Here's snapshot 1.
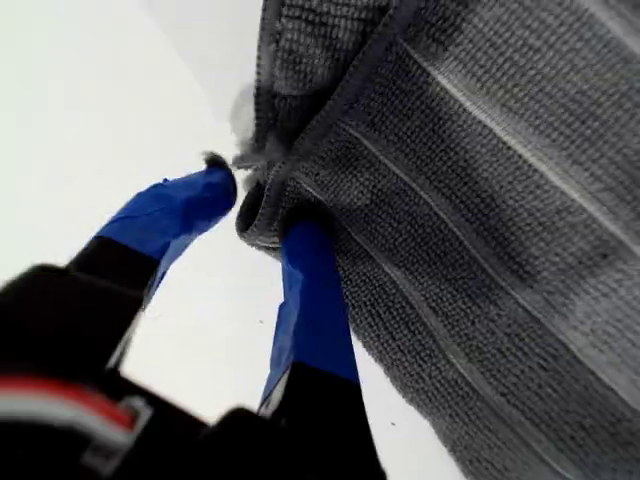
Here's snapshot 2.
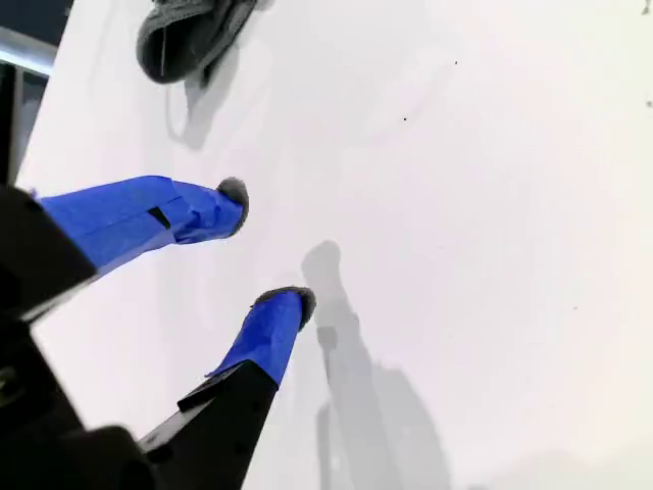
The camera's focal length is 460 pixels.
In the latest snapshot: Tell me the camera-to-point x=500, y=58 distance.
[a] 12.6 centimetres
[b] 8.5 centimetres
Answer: [a]
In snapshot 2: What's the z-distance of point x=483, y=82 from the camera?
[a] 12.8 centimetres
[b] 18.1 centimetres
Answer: [a]
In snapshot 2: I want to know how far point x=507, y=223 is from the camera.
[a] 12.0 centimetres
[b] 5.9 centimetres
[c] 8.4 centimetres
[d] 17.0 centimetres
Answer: [a]
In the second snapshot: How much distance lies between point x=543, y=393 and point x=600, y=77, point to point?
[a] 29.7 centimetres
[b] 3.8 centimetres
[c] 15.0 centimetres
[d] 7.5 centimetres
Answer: [d]
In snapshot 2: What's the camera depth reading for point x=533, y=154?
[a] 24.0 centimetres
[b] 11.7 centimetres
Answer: [b]
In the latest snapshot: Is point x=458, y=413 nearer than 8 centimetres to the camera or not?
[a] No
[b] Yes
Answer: [a]
